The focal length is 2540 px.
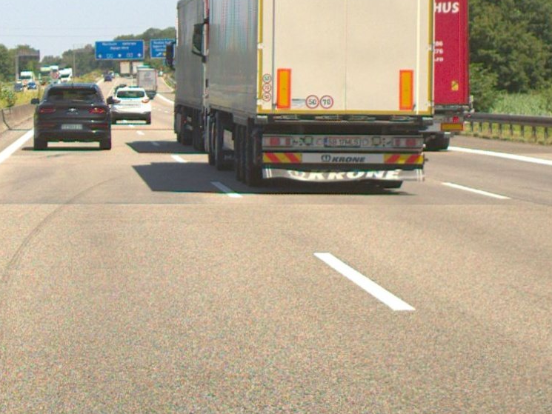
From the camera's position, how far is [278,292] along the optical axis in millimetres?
19325

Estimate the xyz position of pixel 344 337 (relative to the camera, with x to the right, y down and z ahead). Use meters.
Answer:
(0.42, 0.80, 15.85)

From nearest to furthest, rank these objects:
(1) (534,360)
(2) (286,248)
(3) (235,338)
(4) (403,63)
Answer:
(1) (534,360) < (3) (235,338) < (2) (286,248) < (4) (403,63)

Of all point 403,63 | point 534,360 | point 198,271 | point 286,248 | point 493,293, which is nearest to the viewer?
point 534,360

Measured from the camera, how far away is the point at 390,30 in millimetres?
35350

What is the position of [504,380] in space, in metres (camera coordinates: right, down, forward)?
(1.22, 0.91, 13.68)

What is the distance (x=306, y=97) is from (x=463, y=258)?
39.4 feet

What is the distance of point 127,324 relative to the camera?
16647 mm

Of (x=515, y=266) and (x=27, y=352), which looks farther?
(x=515, y=266)

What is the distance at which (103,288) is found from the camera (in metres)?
19.6

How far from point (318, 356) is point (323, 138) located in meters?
20.9

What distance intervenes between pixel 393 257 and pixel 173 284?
12.1ft

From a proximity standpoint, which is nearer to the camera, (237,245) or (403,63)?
(237,245)

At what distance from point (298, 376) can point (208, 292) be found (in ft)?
18.4

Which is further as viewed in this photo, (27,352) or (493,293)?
(493,293)

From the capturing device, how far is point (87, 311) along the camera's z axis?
1760 cm

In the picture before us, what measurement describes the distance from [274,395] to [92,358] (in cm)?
191

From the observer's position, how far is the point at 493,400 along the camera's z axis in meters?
12.8

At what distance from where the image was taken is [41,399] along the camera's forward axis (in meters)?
12.7

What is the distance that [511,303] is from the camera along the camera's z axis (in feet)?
60.7

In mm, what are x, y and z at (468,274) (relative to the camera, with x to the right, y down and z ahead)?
(1585, 552, 21192)

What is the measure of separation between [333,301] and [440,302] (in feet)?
2.54

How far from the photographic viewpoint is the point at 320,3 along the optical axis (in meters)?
35.3
